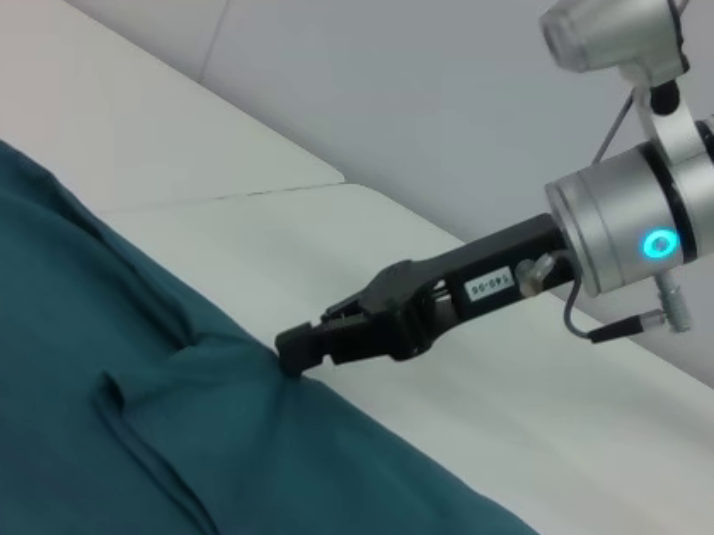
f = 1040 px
Find the distance between the pale wall at pixel (469,33) and the surface at (317,155). [centimetres] No need to be exact. Number only.
19
Estimate how far from the lens the pale wall at pixel (469,33) is. [centimetres] No need to be exact. Number only.
91
Estimate the real-world distance between the surface at (305,443) and the surface at (362,401). [centimetres] No need to be exact. Number only.
9
Say the depth of the surface at (115,268). [centimetres] No need to be exact. Number only.
56
The surface at (619,103) is further than the surface at (362,401) by how much? [centimetres] No need to be exact. Number only.
30
Which of the surface at (616,396) and the surface at (305,443) is at the greater distance from the camera?
surface at (616,396)
Is the distance from the camera to the surface at (317,155) smaller than the distance from the camera to the surface at (89,452)? Write 1 for yes and 0 for no.
0
